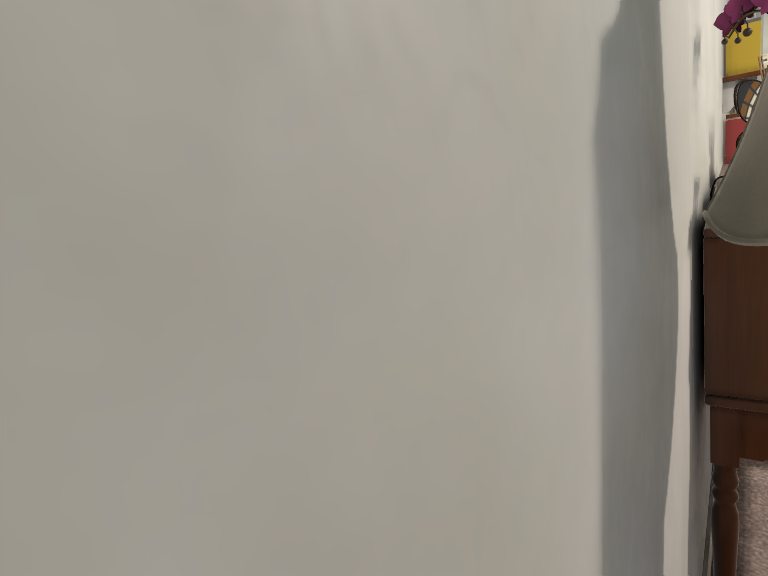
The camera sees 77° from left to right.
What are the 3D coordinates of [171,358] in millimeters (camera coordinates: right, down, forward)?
(-38, 13, 85)

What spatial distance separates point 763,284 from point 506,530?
3.078 ft

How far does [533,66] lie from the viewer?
228 mm

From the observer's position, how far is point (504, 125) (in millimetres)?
201

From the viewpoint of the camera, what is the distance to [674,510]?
74.0cm

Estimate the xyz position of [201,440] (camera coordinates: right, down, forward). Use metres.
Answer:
(-0.034, 0.029, 0.090)

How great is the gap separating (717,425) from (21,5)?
1250 millimetres

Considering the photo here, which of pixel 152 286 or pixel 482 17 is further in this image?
pixel 482 17

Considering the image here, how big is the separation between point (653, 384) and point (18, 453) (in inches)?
23.86

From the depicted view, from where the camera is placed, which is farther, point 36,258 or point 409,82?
point 409,82

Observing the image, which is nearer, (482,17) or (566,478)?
(482,17)

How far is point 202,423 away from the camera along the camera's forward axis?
0.090 metres

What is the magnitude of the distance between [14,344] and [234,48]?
0.216ft

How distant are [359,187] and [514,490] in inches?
6.35

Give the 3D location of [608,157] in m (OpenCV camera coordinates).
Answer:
(0.166, -0.096, 0.354)

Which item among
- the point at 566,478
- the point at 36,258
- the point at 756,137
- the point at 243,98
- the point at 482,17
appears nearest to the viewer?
the point at 36,258

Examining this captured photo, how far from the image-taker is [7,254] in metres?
0.066

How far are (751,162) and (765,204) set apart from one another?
67 millimetres

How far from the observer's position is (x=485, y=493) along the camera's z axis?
0.627 feet

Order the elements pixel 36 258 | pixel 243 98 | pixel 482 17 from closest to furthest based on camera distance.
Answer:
pixel 36 258 < pixel 243 98 < pixel 482 17

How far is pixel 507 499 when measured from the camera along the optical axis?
0.209m

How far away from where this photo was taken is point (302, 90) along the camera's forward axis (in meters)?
0.110

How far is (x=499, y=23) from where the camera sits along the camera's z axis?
19.6 centimetres
